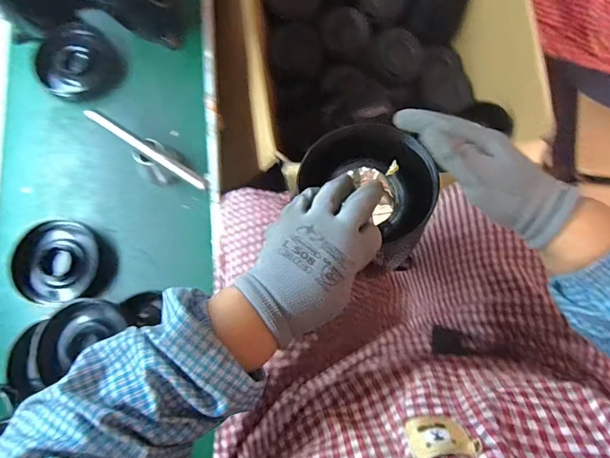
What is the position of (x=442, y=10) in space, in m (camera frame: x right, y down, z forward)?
(0.325, -0.517, 0.940)

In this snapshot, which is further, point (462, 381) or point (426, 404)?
point (462, 381)

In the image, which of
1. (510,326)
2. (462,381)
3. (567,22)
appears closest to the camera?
(462,381)

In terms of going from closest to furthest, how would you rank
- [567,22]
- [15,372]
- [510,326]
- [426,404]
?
1. [426,404]
2. [510,326]
3. [15,372]
4. [567,22]

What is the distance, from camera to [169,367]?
0.855ft

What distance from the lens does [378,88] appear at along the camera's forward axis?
915mm

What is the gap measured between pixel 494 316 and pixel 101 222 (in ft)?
1.799

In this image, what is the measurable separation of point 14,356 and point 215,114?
429 millimetres

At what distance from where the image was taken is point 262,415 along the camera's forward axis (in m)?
0.438

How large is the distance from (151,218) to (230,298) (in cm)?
35.1

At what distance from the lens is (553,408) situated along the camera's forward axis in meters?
0.264

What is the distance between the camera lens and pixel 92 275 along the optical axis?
0.553m

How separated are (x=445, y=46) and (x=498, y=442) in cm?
96.7

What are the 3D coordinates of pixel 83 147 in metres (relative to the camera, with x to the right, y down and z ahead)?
(-0.344, -0.126, 0.617)

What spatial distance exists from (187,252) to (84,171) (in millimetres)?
213

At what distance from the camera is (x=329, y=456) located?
0.275 metres

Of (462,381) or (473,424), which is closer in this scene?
(473,424)

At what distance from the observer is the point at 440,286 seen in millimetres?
538

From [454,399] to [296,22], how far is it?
2.793 feet

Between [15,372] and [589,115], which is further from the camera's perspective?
[589,115]

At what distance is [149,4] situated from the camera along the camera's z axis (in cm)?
58.8

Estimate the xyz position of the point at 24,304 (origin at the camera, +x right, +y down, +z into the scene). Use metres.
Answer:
(-0.388, 0.104, 0.548)

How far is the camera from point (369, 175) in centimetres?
41.1
